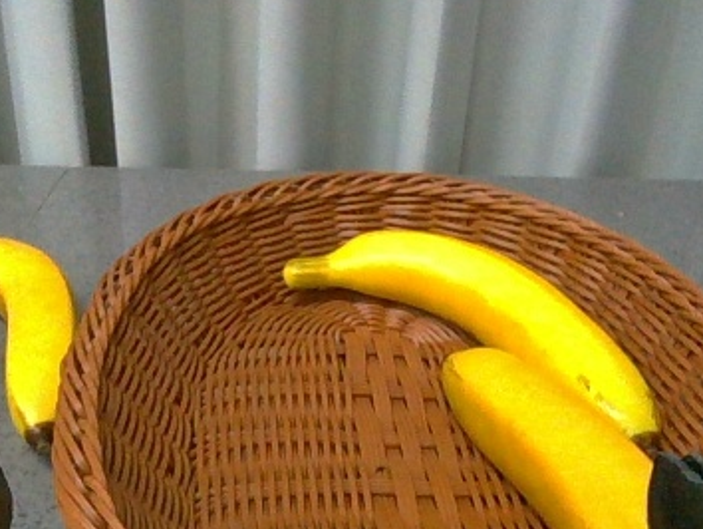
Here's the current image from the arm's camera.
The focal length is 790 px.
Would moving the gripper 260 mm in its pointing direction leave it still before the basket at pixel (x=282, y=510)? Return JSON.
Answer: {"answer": false}
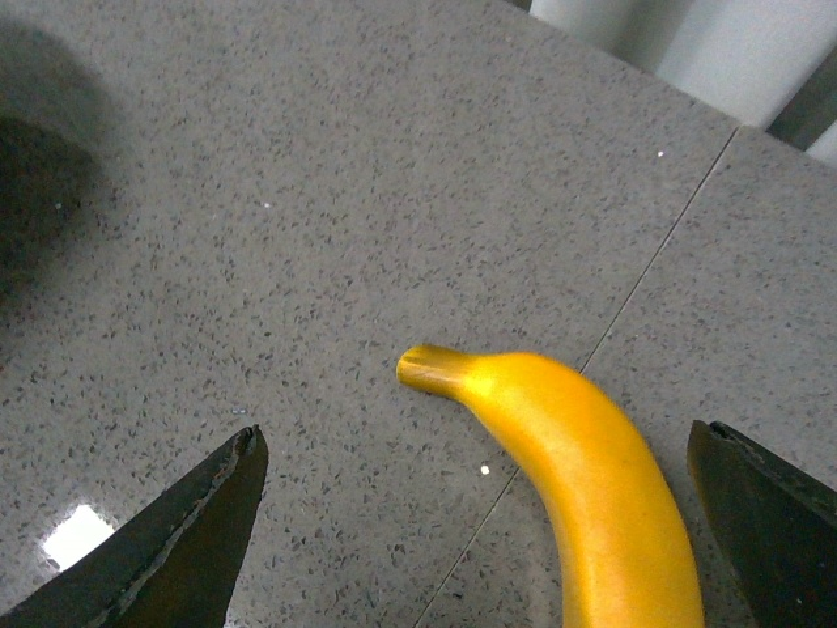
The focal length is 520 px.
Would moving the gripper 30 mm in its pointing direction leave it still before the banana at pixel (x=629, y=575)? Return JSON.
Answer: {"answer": false}
